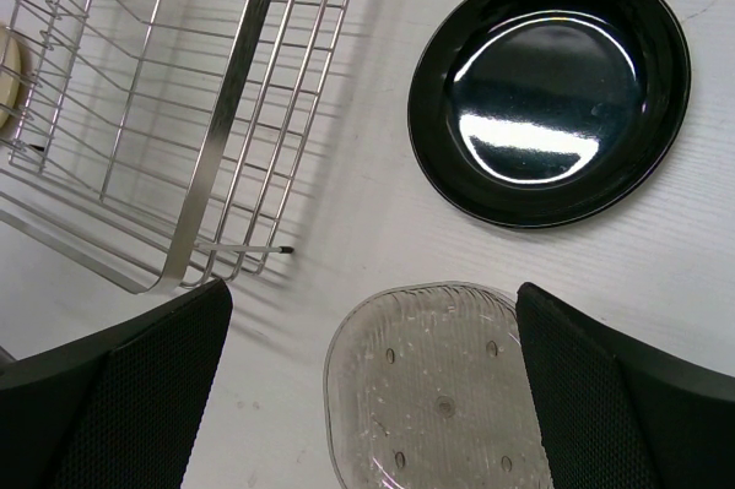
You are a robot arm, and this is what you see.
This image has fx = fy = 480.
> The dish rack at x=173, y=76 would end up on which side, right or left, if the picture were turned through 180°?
Right
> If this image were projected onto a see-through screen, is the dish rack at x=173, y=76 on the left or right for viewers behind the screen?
Right
